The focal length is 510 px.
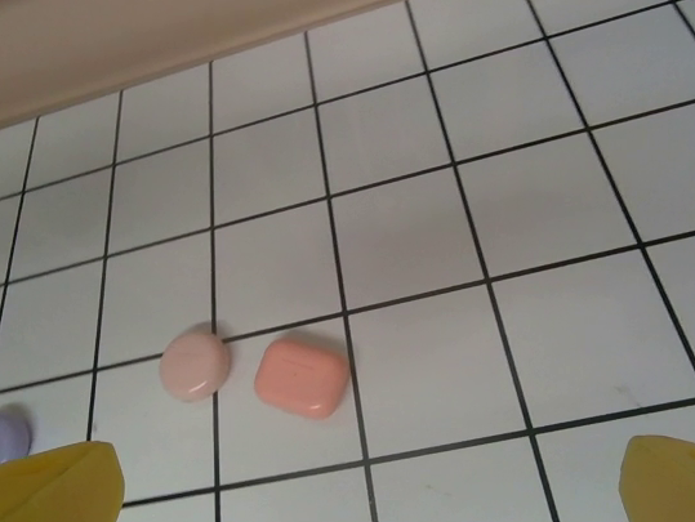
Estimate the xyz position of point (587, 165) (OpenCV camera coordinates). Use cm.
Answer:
(17.1, -6.8, 35.9)

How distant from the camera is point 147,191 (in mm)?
457

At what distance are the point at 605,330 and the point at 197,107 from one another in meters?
0.399

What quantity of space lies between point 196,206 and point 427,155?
0.646 ft

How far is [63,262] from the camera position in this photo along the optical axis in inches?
17.57

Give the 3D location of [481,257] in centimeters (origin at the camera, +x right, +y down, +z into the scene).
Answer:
(9.2, -0.3, 34.9)

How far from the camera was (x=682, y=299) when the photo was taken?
0.992 feet

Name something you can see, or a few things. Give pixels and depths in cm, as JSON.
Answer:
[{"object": "pink case", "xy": [195, 365], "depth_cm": 34.5}]

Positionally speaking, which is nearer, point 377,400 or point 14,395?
point 377,400

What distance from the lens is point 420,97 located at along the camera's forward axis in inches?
16.78

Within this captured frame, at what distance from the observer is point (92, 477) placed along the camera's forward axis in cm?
8.5

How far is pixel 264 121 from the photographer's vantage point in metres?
0.459

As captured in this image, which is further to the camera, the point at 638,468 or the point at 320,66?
the point at 320,66

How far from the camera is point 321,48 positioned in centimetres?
48.3

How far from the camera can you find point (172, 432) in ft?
1.145

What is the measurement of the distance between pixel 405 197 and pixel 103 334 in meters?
0.258

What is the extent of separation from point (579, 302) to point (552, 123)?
0.477 ft

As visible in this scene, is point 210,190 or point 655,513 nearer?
point 655,513
